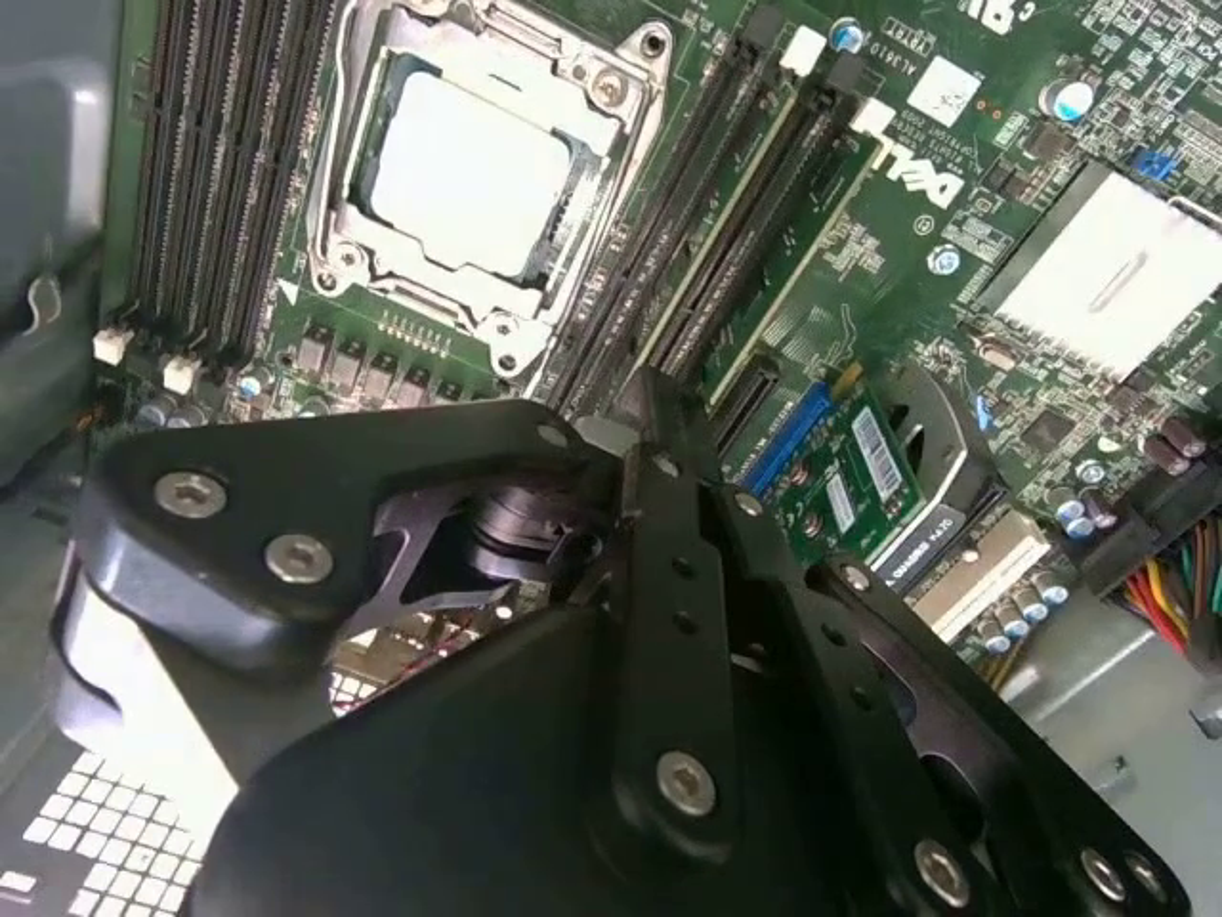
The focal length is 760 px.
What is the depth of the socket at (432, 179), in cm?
19.7
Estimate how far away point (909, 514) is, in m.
0.162
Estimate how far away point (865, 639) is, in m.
0.114
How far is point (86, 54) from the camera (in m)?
0.180
